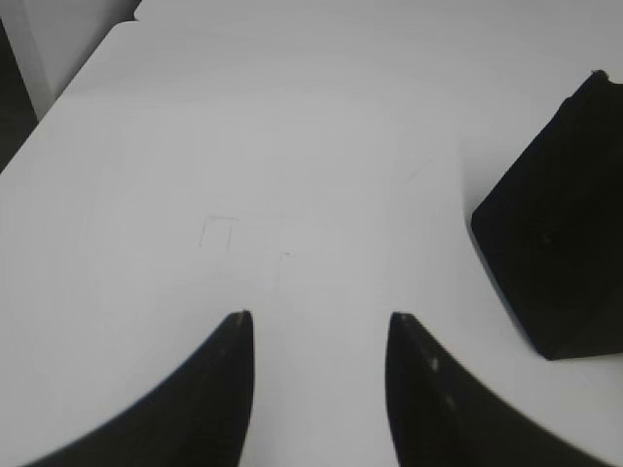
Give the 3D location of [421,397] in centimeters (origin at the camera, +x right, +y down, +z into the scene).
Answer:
(2.0, 3.3, 8.9)

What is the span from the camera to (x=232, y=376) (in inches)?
3.57

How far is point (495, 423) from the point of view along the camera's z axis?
74 millimetres

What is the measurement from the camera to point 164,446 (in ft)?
0.21

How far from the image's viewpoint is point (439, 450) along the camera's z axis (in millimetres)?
78

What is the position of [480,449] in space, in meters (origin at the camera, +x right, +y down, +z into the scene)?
(0.023, 0.031, 0.066)

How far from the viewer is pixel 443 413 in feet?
0.25

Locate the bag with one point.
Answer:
(560, 234)

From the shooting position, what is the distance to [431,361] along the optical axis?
0.09 metres

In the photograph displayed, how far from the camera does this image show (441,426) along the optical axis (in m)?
0.08

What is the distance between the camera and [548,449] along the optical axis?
0.07 meters
